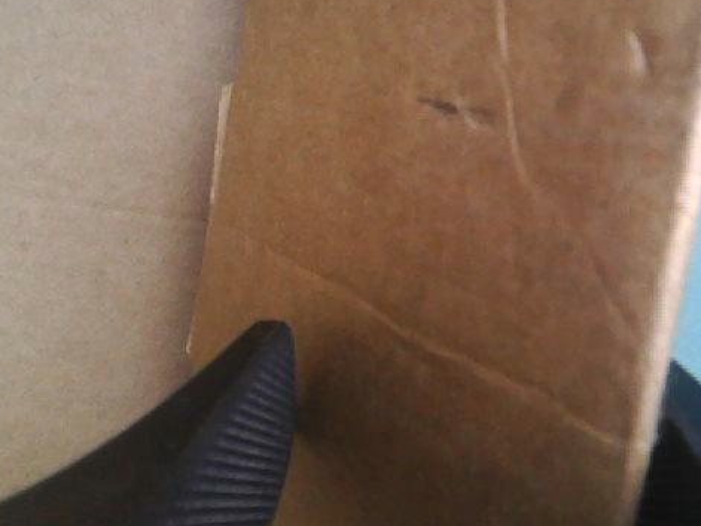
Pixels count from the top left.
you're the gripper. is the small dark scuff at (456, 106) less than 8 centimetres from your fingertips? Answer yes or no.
Yes.
